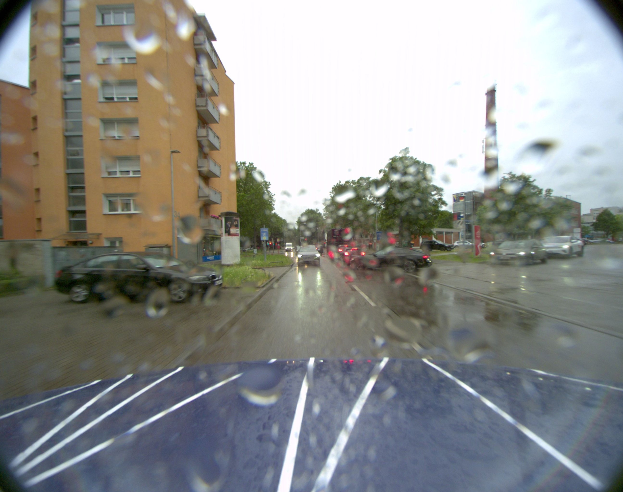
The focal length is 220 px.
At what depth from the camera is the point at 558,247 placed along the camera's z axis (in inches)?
598

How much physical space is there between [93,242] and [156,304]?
15320 mm

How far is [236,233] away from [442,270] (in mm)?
14175

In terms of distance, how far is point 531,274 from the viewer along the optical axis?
9678mm

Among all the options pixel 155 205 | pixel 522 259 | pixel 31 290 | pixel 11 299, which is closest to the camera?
pixel 11 299

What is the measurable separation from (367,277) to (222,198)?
67.2ft

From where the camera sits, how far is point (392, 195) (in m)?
16.0

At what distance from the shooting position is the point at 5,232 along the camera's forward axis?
16260 mm

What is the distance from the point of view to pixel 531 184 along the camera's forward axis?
23.5 metres

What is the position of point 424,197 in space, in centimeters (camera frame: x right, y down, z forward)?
(785, -354, 1532)

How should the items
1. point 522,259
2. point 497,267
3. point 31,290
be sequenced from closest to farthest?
point 31,290 → point 522,259 → point 497,267

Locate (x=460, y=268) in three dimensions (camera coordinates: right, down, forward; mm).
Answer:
(8986, 1215, 13266)

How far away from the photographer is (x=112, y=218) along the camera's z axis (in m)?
16.2

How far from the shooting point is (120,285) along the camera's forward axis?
5.96 metres

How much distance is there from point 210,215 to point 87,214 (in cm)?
876

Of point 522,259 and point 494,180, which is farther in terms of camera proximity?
point 494,180

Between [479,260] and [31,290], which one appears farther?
[479,260]

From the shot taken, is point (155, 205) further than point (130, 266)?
Yes

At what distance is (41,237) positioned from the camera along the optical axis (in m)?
17.1

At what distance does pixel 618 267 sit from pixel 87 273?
74.4 feet

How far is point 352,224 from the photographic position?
45.8 meters

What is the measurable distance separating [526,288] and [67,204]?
27.5 metres

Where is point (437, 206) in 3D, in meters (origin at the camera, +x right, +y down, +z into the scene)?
(8.68, -2.93, 15.26)
